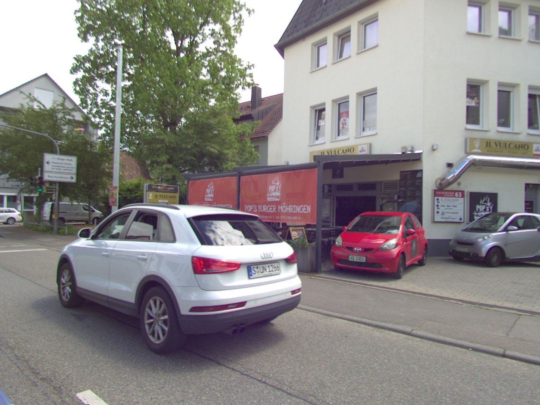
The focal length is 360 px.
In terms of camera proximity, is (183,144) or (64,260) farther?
(183,144)

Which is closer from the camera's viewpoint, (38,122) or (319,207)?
(319,207)

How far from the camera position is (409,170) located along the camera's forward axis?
12265 millimetres

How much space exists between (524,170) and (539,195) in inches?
58.6

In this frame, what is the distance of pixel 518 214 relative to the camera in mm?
10247

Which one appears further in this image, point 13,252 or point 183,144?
point 183,144

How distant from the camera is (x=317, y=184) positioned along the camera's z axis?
8.76 metres

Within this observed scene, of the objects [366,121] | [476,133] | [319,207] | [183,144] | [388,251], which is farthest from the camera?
[183,144]

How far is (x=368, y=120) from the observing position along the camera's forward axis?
45.7 ft

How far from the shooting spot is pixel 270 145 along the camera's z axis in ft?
92.1

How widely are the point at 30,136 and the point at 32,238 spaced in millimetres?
8086

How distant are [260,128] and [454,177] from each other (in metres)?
19.3

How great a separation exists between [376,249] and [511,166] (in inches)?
299

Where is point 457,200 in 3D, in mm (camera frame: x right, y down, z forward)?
(6177, -76, 11947)

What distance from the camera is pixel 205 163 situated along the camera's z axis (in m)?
22.1

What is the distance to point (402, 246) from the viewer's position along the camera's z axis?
7.92m

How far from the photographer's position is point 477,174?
12.3 metres

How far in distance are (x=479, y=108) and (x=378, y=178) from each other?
4295 millimetres

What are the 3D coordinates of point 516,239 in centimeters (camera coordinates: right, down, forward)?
(679, 99, 1003)

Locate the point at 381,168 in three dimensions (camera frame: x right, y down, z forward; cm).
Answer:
(405, -122, 1307)

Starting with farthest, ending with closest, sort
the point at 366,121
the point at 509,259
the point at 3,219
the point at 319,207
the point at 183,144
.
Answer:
the point at 3,219 > the point at 183,144 > the point at 366,121 > the point at 509,259 > the point at 319,207

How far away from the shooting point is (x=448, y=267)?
9.46m

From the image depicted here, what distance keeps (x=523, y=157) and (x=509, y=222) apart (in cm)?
552
